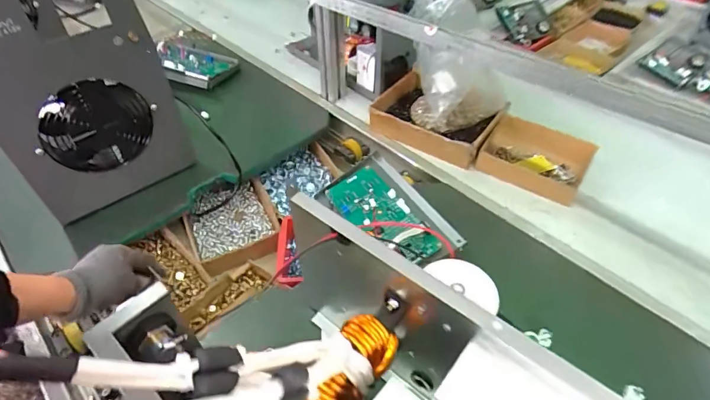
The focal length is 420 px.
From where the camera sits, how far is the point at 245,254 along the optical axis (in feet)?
2.290

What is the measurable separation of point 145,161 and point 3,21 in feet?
0.956

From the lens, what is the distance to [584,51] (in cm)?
123.4

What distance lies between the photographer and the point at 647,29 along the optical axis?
1213 mm

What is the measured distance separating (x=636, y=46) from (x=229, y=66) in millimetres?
1131

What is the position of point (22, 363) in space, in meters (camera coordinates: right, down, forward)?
(-0.148, 0.073, 0.189)

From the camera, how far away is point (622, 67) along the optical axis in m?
1.049

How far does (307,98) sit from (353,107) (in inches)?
4.24

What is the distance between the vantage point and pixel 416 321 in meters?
0.436

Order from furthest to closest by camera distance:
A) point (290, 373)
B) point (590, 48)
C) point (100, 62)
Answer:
1. point (590, 48)
2. point (100, 62)
3. point (290, 373)

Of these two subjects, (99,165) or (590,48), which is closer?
(99,165)

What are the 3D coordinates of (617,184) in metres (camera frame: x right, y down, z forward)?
(0.498, -0.029, 0.806)

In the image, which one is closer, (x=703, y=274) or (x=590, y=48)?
(x=703, y=274)

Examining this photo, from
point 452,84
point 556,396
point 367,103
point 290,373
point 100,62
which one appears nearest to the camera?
point 290,373

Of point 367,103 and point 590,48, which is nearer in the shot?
point 367,103

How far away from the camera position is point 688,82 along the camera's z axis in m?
0.948

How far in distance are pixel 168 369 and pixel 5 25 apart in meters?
0.469

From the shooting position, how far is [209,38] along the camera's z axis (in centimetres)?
101.3

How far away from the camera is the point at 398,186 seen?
0.669 meters

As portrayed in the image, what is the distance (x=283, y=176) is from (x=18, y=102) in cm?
42.9

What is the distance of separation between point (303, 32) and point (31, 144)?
58.8 centimetres

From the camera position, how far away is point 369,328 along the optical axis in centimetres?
36.8

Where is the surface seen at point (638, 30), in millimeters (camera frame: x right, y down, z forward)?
(833, -498, 1246)
